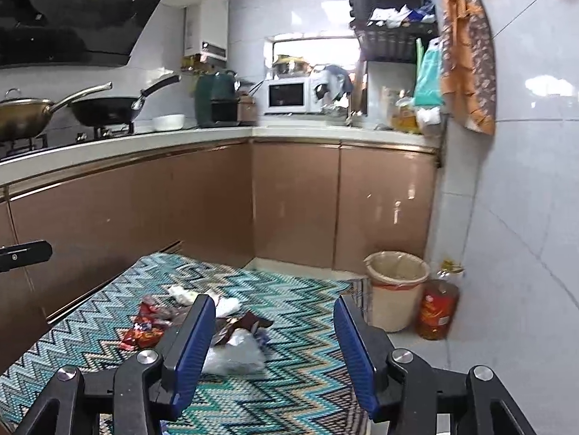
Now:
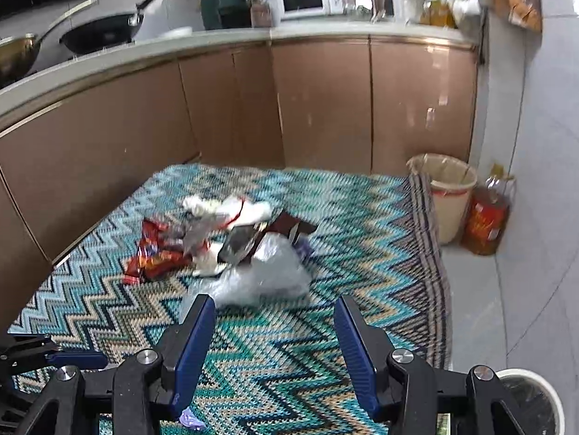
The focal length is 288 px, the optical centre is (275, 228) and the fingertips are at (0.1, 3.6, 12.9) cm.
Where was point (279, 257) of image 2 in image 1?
[244, 343]
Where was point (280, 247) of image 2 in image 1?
[245, 338]
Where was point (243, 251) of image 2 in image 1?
[217, 336]
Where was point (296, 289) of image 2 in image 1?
[255, 365]
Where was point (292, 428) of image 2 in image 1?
out of view
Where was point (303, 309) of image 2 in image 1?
[259, 380]
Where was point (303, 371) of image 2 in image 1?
[257, 421]
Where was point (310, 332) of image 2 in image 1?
[263, 395]
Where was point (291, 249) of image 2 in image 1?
[253, 339]
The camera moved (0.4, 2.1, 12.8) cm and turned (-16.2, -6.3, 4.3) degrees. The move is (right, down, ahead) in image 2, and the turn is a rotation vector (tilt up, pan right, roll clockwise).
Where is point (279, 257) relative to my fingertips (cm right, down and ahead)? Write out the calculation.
In image 1: (244, 343)
Lens distortion: small
With the camera's turn undone = (244, 343) rotated by (16.2, 6.3, -4.3) degrees = (282, 256)
Disparity in x = 282 - 279 = 3 px, too small to triangulate
Depth: about 22.9 cm
Right of the camera = (x - centre x) * depth / focal length = (279 - 275) * 22.9 / 288 = 0.3 cm
Down from the camera = (y - centre y) * depth / focal length = (257 - 228) * 22.9 / 288 = 2.3 cm
Offset = (right, down, depth) - fingertips = (0.3, 2.3, 22.9) - (0.1, 3.6, 12.9) = (0.2, -1.3, 10.0) cm
Between the fingers? no
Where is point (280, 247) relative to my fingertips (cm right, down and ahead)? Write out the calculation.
In image 1: (245, 338)
Lens distortion: small
With the camera's turn undone = (245, 338) rotated by (16.2, 6.3, -4.3) degrees = (283, 252)
Disparity in y = 252 - 247 = 5 px, too small to triangulate
Depth: about 22.4 cm
Right of the camera = (x - centre x) * depth / focal length = (280 - 275) * 22.4 / 288 = 0.4 cm
Down from the camera = (y - centre y) * depth / focal length = (247 - 228) * 22.4 / 288 = 1.5 cm
Offset = (right, down, depth) - fingertips = (0.4, 1.5, 22.4) - (0.1, 3.6, 12.9) = (0.3, -2.1, 9.5) cm
Between the fingers? no
